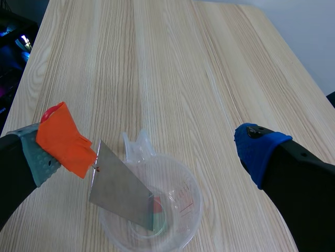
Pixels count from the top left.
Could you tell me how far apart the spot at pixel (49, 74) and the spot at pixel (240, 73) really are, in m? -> Close to 0.370 metres.
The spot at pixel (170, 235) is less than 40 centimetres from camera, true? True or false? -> true
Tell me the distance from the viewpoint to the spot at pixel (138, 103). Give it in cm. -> Roughly 35.2 centimetres.
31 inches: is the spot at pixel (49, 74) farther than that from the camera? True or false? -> false
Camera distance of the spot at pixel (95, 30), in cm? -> Approximately 45.2 centimetres.
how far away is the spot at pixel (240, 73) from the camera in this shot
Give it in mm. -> 432 millimetres.
